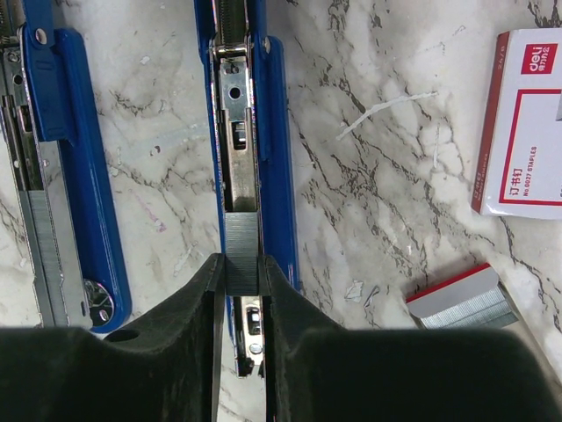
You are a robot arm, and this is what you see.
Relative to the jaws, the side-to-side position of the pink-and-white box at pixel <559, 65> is 0.11 metres right.
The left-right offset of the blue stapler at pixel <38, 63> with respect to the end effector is 0.08 metres left.
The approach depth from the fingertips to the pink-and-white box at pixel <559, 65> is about 0.04 metres.
